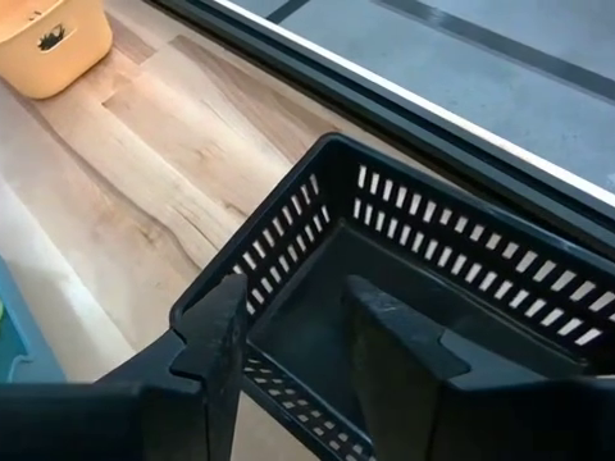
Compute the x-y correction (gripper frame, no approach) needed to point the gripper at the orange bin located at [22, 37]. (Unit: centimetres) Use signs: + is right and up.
-17.3, 7.8
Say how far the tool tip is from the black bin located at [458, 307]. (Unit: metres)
0.119
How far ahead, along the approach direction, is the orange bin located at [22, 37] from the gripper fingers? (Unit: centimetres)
20.9
